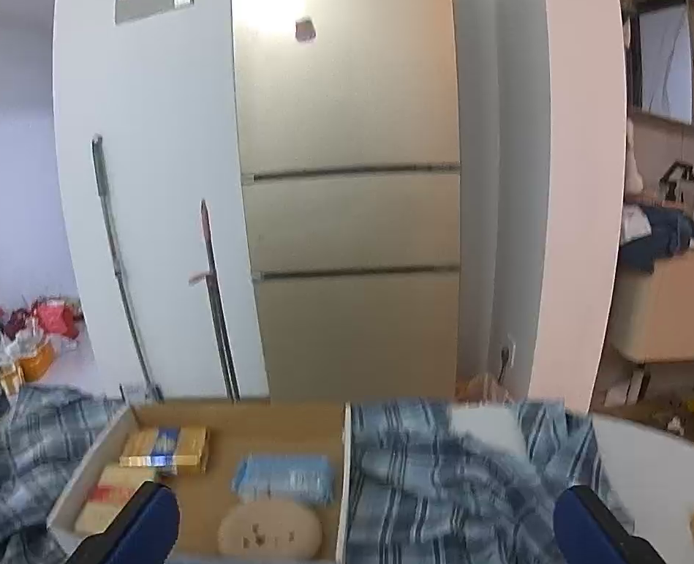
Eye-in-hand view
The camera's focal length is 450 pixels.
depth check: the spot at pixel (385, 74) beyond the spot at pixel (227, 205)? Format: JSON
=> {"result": false}
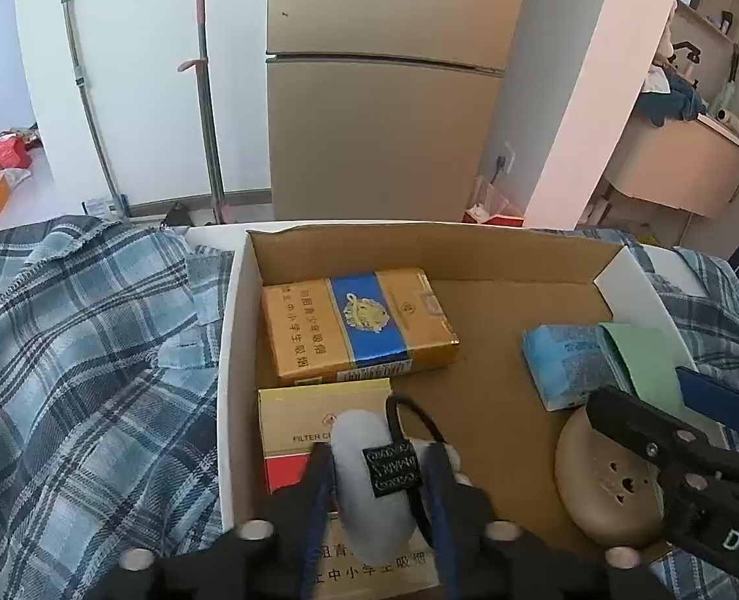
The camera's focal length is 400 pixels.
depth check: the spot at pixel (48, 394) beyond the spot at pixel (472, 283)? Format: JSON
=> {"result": false}
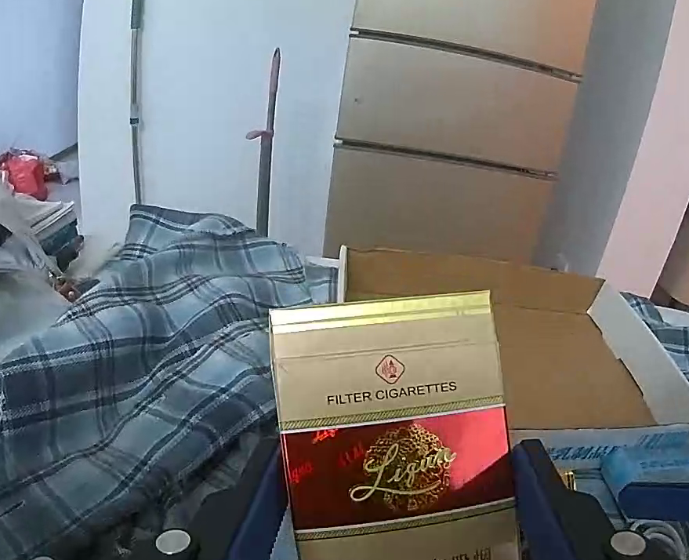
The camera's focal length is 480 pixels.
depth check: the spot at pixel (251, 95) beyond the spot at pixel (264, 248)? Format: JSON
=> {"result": true}
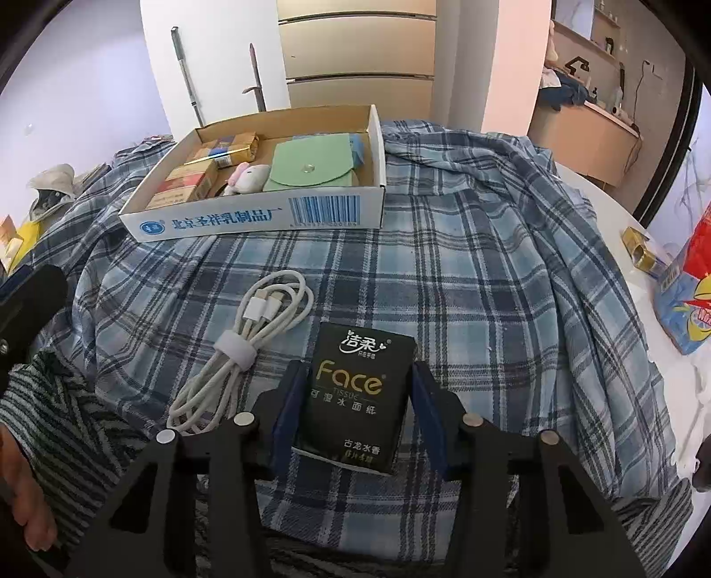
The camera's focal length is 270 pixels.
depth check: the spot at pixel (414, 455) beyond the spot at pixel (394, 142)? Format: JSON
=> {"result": false}
